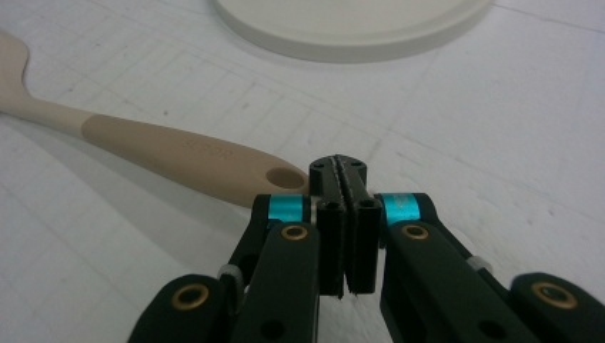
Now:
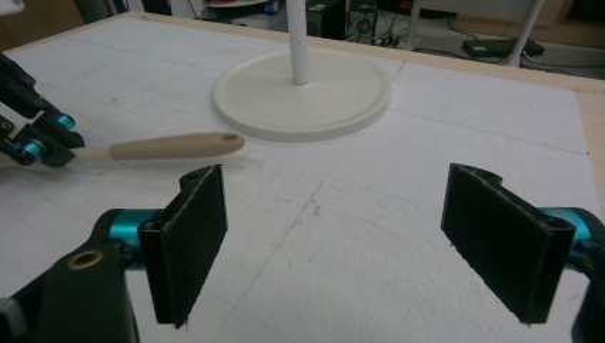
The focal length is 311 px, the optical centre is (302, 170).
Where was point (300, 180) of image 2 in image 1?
[342, 136]
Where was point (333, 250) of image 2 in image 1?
hidden
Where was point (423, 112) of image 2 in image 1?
[560, 12]
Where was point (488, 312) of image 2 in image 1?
out of view
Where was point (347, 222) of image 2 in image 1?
hidden
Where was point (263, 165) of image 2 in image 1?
[281, 102]
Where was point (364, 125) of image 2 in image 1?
[455, 34]
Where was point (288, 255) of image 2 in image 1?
hidden
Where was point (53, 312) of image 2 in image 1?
on the gripper
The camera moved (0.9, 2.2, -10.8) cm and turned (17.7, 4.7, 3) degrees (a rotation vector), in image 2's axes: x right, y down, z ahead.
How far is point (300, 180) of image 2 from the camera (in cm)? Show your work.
In image 1: (342, 136)
Lens distortion: small
Corrected for the turn = (342, 136) rotated by (-17.7, -4.7, -3) degrees = (317, 232)
Parallax in y = 232 - 180 = 52 px
Pixels from centre = 232 - 170 = 62 px
Depth = (focal length * move down - pixels from centre * move ahead) / parallax = (311 * 2.2 - 62 * (-10.8)) / 52 = (684.2 - (-669.6)) / 52 = 1353.8 / 52 = 26.0 cm
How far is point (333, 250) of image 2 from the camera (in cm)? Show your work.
In image 1: hidden, so can't triangulate
Depth: about 21.0 cm
